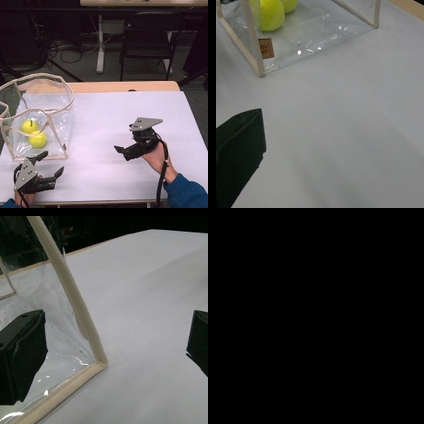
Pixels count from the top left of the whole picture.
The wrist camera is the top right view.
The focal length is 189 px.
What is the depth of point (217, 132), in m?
0.065
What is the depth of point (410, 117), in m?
0.255
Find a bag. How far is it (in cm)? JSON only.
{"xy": [308, 29], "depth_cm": 37.1}
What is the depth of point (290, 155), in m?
0.220
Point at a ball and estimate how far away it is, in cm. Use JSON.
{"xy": [270, 15], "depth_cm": 32.6}
